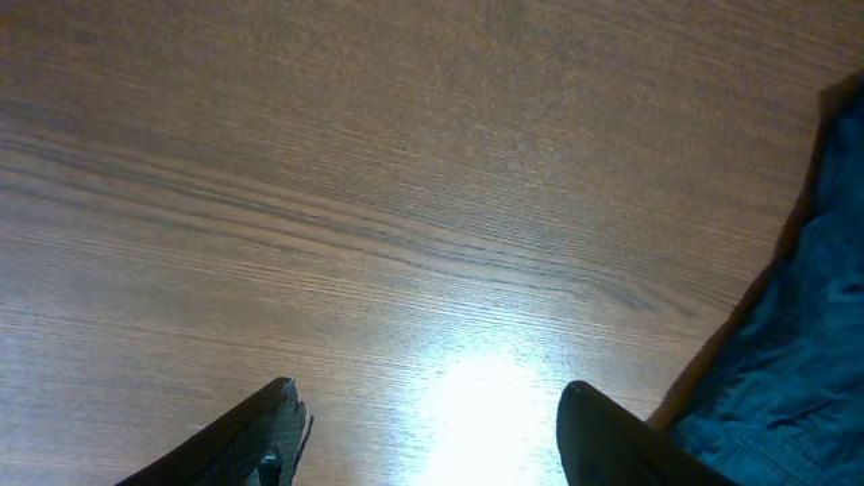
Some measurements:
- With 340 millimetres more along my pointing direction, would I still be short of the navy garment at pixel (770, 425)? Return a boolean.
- false
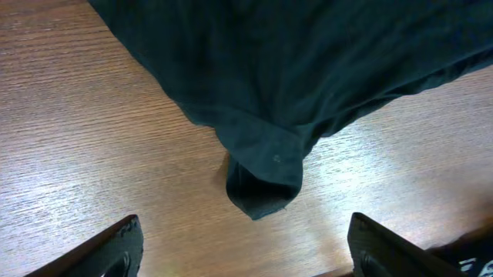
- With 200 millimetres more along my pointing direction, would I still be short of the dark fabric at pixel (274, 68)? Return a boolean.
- false
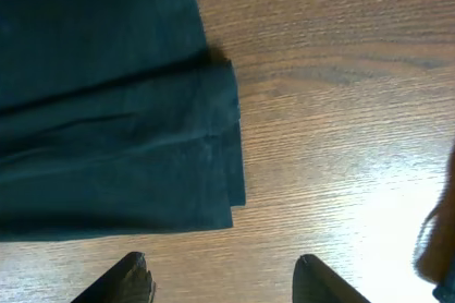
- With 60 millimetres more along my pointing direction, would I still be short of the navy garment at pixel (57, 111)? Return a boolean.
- true
